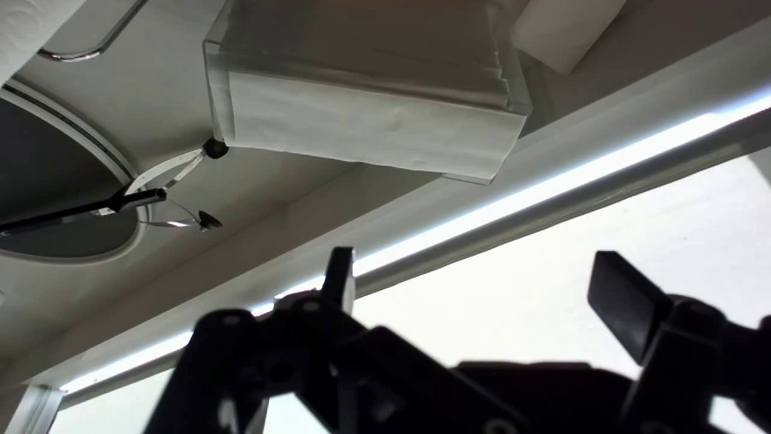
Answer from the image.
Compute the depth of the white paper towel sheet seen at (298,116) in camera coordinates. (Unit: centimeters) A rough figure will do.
36 centimeters

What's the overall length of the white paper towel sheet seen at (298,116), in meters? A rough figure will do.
0.24 meters

